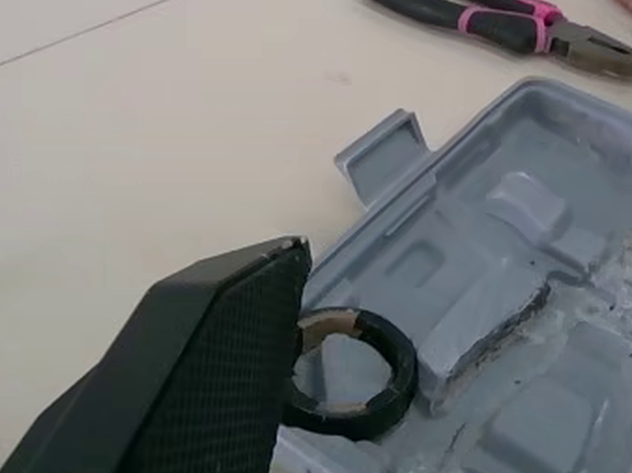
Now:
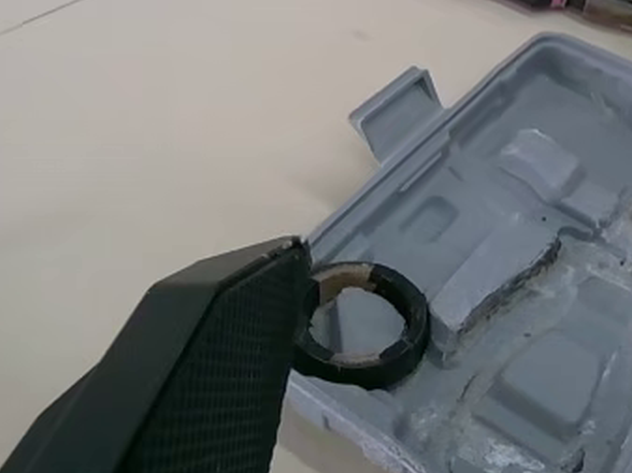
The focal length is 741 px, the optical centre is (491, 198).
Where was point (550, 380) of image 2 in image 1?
[542, 429]
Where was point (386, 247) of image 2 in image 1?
[371, 293]
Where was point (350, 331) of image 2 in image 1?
[335, 380]
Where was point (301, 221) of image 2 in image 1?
hidden
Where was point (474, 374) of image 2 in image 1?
[462, 424]
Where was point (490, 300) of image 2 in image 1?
[479, 346]
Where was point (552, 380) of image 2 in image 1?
[544, 429]
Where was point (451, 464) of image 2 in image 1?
out of view
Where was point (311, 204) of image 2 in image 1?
hidden
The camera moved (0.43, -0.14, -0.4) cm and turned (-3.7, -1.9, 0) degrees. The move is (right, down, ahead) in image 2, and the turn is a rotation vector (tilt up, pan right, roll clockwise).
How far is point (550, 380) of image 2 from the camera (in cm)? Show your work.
In image 1: (542, 429)
Lens distortion: small
Corrected for the turn = (542, 429) rotated by (3.7, 1.9, 0) degrees = (566, 378)
Disparity in x = 566 - 550 = 16 px
Pixels from centre = 566 - 491 = 75 px
Depth = (focal length * move right - pixels from centre * move ahead) / disparity = (741 * 0.43 - 75 * (-0.4)) / 16 = (318.63 - (-30)) / 16 = 348.63 / 16 = 21.8 cm
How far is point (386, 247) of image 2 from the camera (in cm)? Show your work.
In image 1: (371, 293)
Lens distortion: small
Corrected for the turn = (371, 293) rotated by (3.7, 1.9, 0) degrees = (397, 244)
Disparity in x = 397 - 386 = 11 px
Pixels from centre = 397 - 491 = -94 px
Depth = (focal length * move right - pixels from centre * move ahead) / disparity = (741 * 0.43 - (-94) * (-0.4)) / 11 = (318.63 - 37.6) / 11 = 281.03 / 11 = 25.5 cm
